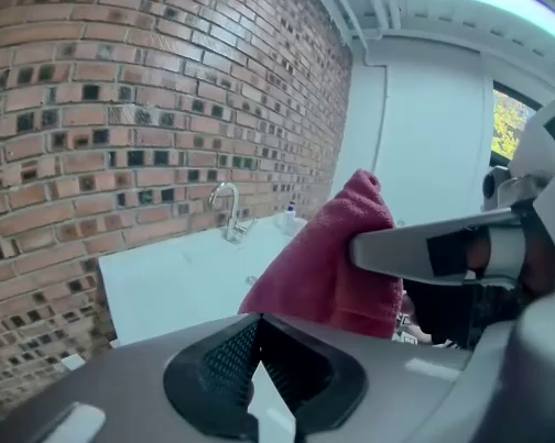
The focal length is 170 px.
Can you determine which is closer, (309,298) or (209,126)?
(309,298)

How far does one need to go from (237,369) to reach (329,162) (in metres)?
1.61

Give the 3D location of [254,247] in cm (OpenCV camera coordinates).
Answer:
(-9.7, 11.4, 70.6)

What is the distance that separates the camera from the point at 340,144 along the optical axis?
1.57 meters

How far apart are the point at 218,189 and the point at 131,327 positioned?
0.47 m

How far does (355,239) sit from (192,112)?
58.9 centimetres

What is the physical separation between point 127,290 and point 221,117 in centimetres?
63.7

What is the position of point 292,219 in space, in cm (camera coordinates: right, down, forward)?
(8.2, -1.3, 92.0)

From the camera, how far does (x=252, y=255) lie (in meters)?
0.66

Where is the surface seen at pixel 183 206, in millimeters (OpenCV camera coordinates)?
(-332, -60, 534)

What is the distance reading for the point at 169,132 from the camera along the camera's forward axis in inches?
16.18

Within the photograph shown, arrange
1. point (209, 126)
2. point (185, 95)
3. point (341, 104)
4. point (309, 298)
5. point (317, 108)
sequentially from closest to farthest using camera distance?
1. point (309, 298)
2. point (185, 95)
3. point (209, 126)
4. point (317, 108)
5. point (341, 104)

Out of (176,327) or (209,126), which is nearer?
(176,327)

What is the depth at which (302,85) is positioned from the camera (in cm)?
83.3

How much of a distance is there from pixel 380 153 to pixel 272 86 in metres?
1.22

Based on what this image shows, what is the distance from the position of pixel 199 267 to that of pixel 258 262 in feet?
0.76

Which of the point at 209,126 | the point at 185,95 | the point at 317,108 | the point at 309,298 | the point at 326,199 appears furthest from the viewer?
the point at 326,199

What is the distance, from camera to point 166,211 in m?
0.49

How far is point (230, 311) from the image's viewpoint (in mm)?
401

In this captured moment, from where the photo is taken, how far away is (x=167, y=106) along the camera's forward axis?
377 mm

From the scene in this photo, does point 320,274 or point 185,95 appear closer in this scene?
point 320,274

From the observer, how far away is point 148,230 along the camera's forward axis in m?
0.45

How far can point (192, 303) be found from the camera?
1.219ft
